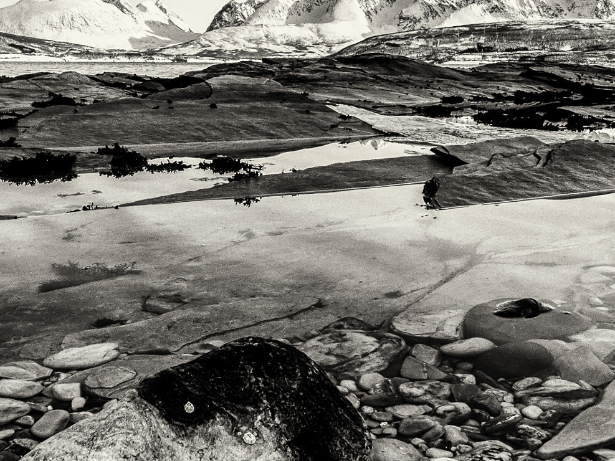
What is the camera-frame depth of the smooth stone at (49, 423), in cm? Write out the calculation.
Opposite edges: (31, 434), (68, 412)
Actual size across the line of sight: about 27.2 cm
Apparent size = sqrt((68 - 31)^2 + (434 - 412)^2) = 43 px
Focal length: about 620 px
Depth = focal length * actual size / apparent size = 620 * 27.2 / 43 = 392.2 cm
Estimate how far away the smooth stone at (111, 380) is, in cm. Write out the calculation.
Opposite edges: (82, 382), (138, 382)
Actual size across the line of sight: about 39.4 cm
Apparent size = 138 - 82 = 56 px
Depth = focal length * actual size / apparent size = 620 * 39.4 / 56 = 436.2 cm
